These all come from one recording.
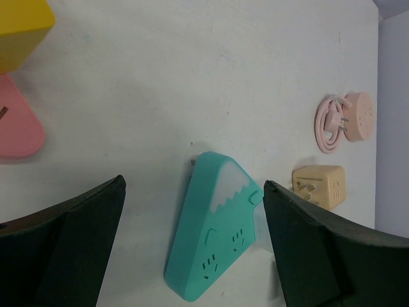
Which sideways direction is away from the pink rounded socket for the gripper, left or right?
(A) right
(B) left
A
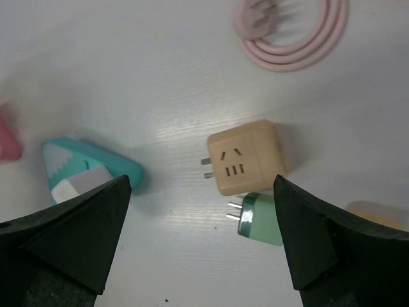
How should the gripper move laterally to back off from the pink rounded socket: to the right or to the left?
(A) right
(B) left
A
